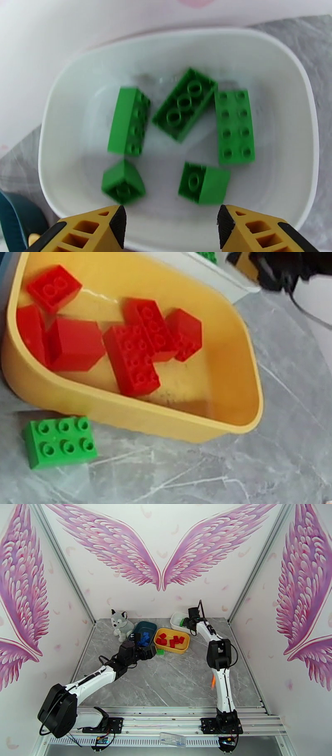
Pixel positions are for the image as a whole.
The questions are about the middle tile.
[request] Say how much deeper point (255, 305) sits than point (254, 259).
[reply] That's about 22.3 centimetres.
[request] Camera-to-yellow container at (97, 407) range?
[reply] Roughly 26.2 centimetres from the viewpoint.
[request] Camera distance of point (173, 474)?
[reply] 33.1 centimetres.
